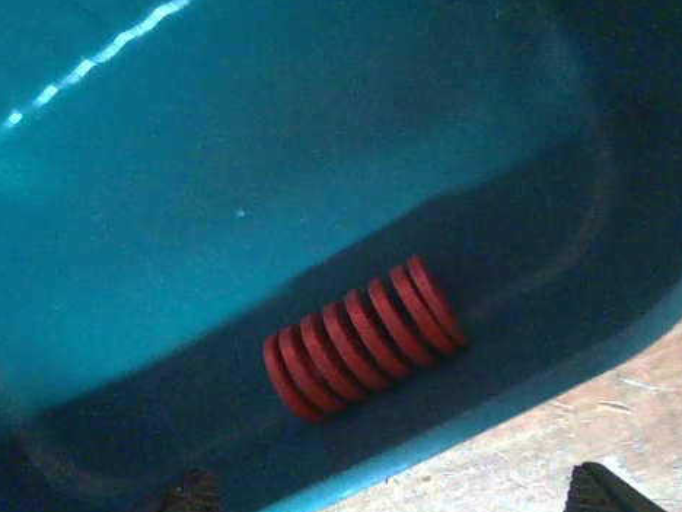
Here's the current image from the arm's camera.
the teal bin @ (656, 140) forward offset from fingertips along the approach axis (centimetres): 6.9
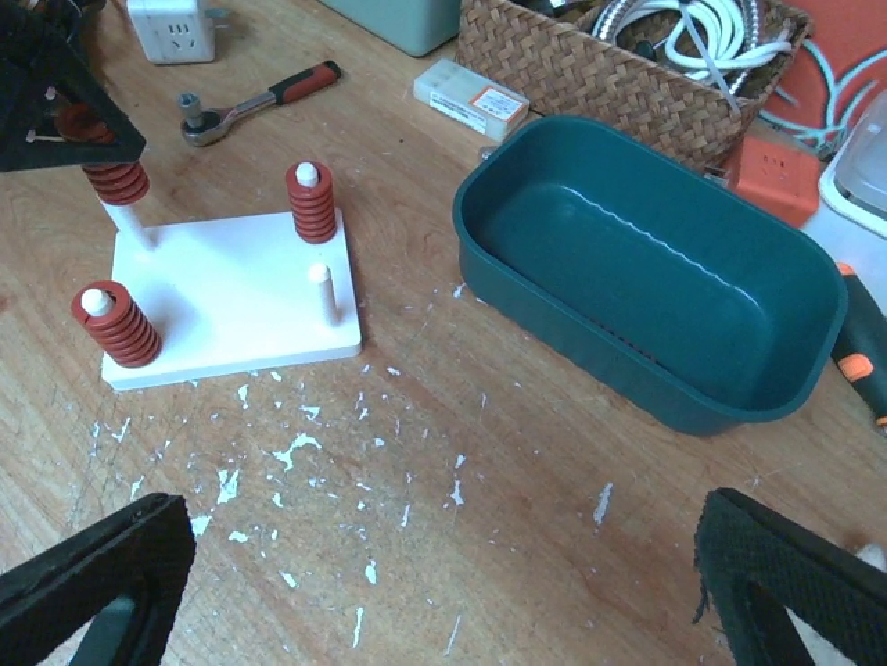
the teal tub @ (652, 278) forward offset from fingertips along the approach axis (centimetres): 31.8
